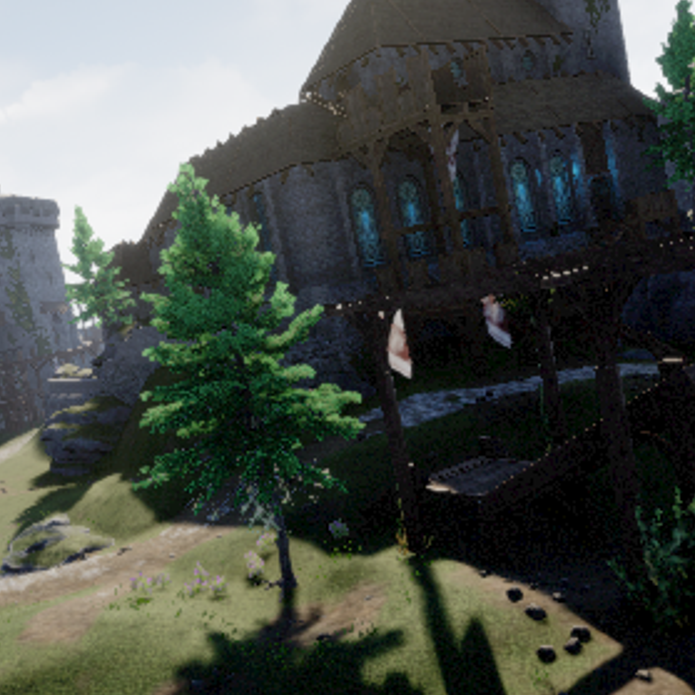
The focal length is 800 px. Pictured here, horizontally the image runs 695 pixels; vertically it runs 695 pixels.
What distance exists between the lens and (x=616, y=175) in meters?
51.2

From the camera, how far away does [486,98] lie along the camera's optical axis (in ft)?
116

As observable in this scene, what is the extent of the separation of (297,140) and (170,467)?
23.3 meters

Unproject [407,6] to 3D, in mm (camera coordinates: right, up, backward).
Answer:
(2866, 19453, -48317)

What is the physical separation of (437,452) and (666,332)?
27538 mm

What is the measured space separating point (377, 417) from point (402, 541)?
1103 centimetres

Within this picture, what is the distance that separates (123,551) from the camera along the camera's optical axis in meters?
28.3

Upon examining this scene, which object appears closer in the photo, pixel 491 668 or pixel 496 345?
pixel 491 668

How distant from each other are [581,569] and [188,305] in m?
11.6

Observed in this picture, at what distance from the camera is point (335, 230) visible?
39.2 meters

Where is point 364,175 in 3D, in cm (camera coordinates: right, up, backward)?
(46, 833, -4043)

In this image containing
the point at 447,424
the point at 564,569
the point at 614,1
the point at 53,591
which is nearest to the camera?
the point at 564,569

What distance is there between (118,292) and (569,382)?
99.7 feet

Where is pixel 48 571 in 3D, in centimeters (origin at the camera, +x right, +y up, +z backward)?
(-1113, -838, -2775)

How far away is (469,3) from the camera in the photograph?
168 ft

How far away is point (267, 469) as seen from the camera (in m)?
19.5

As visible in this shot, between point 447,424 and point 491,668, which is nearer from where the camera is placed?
point 491,668

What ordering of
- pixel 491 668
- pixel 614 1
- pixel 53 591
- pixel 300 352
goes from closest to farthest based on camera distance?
pixel 491 668
pixel 53 591
pixel 300 352
pixel 614 1

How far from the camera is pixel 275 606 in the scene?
2015 centimetres

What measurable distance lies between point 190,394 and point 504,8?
140ft

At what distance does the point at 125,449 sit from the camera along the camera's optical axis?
41.7 m

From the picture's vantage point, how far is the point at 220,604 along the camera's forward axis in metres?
20.7

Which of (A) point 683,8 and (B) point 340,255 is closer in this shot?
(B) point 340,255
